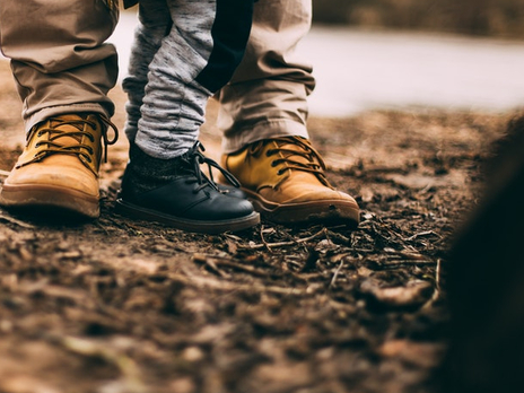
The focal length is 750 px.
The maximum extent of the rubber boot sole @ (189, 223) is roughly 16.0 cm.
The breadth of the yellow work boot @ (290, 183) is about 11.0 cm.
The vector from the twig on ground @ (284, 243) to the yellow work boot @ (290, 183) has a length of 11.2 cm.
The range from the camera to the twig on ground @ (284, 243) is 83.7 cm.
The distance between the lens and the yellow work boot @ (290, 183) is 92.4 cm.
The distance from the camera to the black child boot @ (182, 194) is 85.0 cm.
